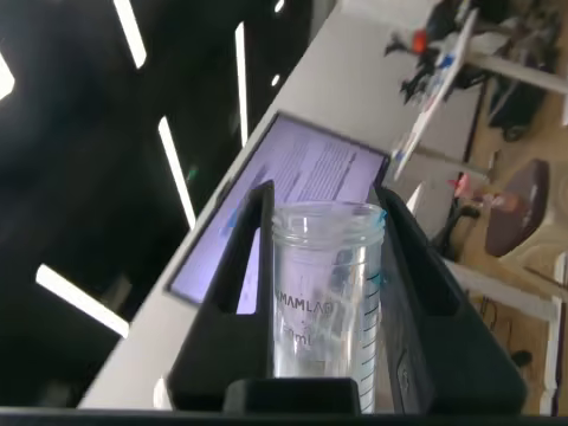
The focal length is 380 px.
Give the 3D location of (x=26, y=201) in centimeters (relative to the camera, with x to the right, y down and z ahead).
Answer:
(-220.4, -9.6, 326.6)

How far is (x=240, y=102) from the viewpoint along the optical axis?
18.064 ft

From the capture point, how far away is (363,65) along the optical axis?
4.179m

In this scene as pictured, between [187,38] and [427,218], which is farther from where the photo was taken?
[187,38]

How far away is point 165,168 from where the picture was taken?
15.211 feet

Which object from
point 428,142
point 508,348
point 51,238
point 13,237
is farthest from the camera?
point 428,142

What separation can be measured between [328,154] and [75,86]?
2295 mm

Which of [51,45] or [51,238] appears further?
[51,238]

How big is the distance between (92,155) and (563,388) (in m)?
3.888

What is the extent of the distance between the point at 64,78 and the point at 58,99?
0.609 ft

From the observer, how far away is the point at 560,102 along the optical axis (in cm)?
233.0

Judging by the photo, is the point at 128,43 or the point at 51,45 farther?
the point at 128,43

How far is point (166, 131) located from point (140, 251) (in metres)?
1.480

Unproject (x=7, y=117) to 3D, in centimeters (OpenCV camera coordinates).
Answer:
(-211.5, -73.0, 291.2)

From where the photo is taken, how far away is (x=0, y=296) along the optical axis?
3.312 meters

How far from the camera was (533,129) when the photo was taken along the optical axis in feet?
8.423

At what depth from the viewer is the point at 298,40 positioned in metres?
6.159

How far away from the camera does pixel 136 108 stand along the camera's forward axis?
13.068 ft

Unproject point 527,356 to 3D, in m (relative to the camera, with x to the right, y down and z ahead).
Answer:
(1.034, 0.611, 1.601)

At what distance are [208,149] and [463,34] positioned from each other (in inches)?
145.27

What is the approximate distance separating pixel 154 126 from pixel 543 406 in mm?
4121

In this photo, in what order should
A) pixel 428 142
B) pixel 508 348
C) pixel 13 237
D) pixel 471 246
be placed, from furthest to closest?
pixel 428 142 > pixel 13 237 > pixel 471 246 > pixel 508 348

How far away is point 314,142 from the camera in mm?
3469
